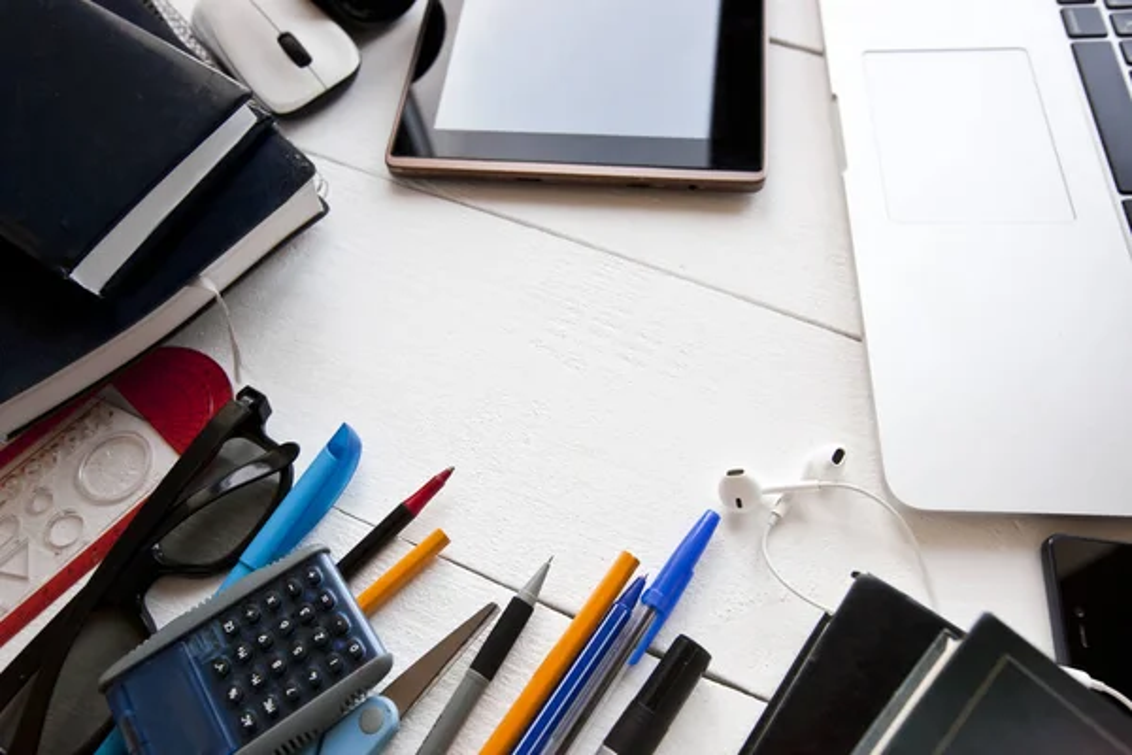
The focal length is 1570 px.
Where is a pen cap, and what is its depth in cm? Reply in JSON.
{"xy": [674, 578], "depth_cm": 53.9}
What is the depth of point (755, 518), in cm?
56.0
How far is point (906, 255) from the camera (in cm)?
59.4
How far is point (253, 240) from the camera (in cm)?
60.7
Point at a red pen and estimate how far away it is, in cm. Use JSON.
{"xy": [391, 525], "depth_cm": 55.9}
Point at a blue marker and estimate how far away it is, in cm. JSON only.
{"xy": [302, 504], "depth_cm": 55.8}
